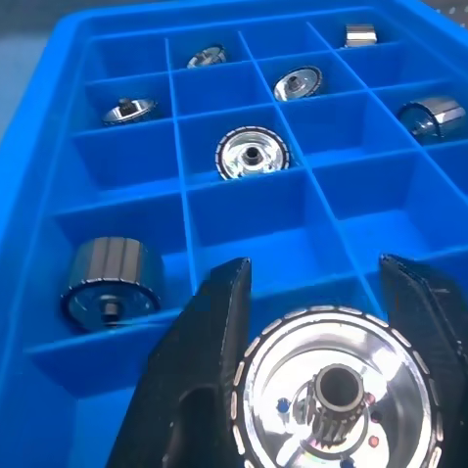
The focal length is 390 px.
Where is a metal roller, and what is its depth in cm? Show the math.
Pixel: (115, 276)
Edges: (68, 284), (162, 284)
Size in pixels = 162 - 68 = 94 px
Physical size ~ 3.2 cm
Depth = focal length * physical size / size in pixels = 390 * 3.2 / 94 = 13.3 cm
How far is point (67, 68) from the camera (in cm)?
20.5
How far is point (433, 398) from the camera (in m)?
0.071
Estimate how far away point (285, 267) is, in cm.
17.0
